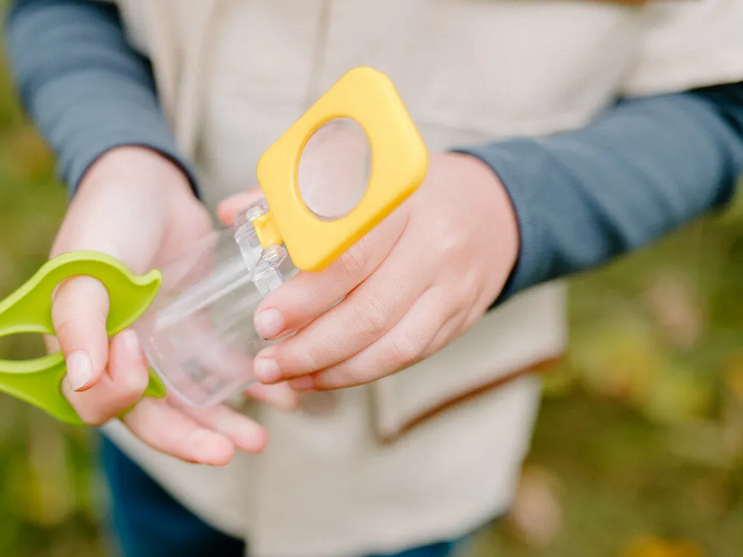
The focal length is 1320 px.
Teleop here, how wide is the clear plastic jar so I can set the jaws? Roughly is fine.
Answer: 4 centimeters.
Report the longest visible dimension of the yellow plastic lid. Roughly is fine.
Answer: 6 centimeters.
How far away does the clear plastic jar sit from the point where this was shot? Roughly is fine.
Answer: 45 centimeters.
